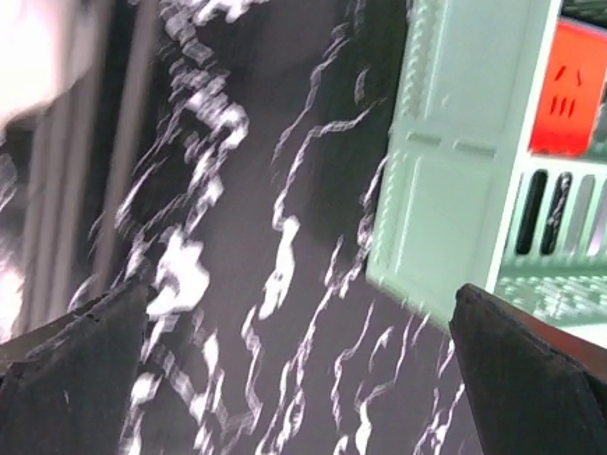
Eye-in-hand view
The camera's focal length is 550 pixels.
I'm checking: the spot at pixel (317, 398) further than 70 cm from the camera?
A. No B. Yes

A.

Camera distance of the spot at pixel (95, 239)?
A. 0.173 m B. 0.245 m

B.

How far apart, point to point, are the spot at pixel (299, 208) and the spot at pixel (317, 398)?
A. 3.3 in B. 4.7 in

B.

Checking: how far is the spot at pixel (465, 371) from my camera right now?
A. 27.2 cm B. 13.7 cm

B.

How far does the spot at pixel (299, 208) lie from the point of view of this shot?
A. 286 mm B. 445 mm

A.

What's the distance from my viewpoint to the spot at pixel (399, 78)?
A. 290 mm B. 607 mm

A.

